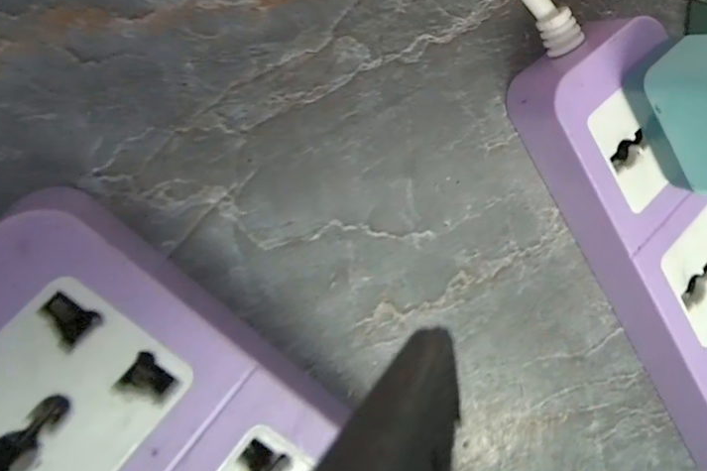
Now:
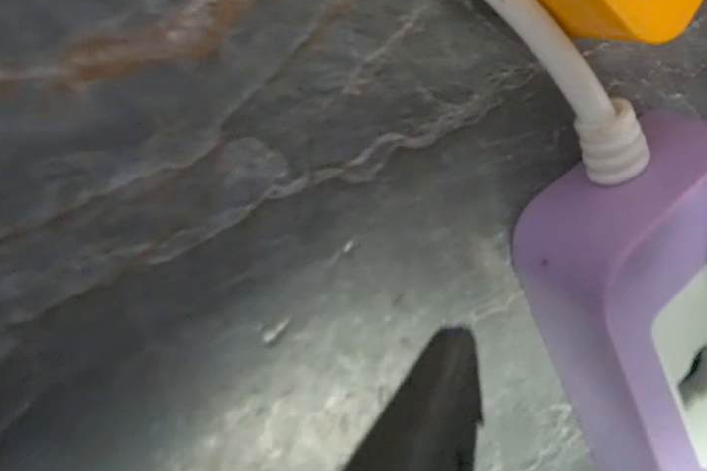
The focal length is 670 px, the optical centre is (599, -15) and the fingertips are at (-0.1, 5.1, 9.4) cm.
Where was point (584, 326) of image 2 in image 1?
[549, 129]
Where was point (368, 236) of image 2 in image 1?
[418, 94]
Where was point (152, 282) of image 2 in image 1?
[306, 113]
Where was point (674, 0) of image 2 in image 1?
out of view
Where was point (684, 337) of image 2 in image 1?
[611, 130]
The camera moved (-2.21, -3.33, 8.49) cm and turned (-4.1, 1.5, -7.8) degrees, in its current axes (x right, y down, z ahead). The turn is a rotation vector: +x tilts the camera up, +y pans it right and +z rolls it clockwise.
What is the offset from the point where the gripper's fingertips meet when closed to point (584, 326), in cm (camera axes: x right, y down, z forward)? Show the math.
Same point in image 1: (549, 129)
Lens distortion: small
With the camera's turn undone = (549, 129) rotated by (4.1, -1.5, 7.8) degrees = (516, 71)
Parallax in y = 71 - 326 = -255 px
Pixels from centre = 71 - (-15) = 86 px
Depth = (focal length * move down - pixels from centre * move ahead) / parallax = (670 * (-3.33) - 86 * 8.49) / (-255) = (-2231.1 - 730.14) / (-255) = -2961.24 / (-255) = 11.6 cm
Right of the camera ~ -0.3 cm
Down from the camera ~ 5.5 cm
Offset = (right, down, depth) - fingertips = (-0.3, 5.5, 11.6) - (-0.1, 5.1, 9.4) = (-0.2, 0.4, 2.2) cm
Between the fingers? no
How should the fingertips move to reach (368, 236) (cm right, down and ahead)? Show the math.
Same point in image 1: (418, 94)
Lens distortion: small
With the camera's turn undone = (418, 94) rotated by (4.1, -1.5, 7.8) degrees = (391, 19)
Parallax in y = 19 - 236 = -217 px
Pixels from centre = 19 - (-15) = 34 px
Depth = (focal length * move down - pixels from centre * move ahead) / parallax = (670 * (-3.33) - 34 * 8.49) / (-217) = (-2231.1 - 288.66) / (-217) = -2519.76 / (-217) = 11.6 cm
Right of the camera ~ -4.0 cm
Down from the camera ~ 4.1 cm
Offset = (right, down, depth) - fingertips = (-4.0, 4.1, 11.6) - (-0.1, 5.1, 9.4) = (-3.9, -1.0, 2.2) cm
Between the fingers? no
